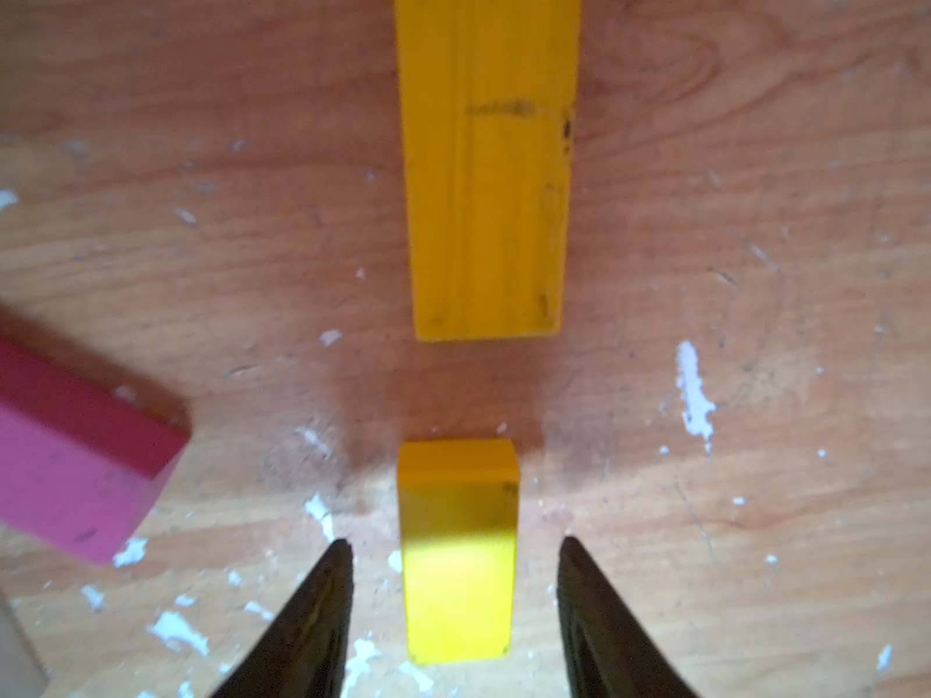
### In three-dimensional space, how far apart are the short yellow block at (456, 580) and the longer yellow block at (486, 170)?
8.6 cm.

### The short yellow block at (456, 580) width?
2.7 cm.

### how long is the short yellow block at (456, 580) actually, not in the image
5.6 cm.

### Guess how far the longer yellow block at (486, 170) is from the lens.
6.8 cm.

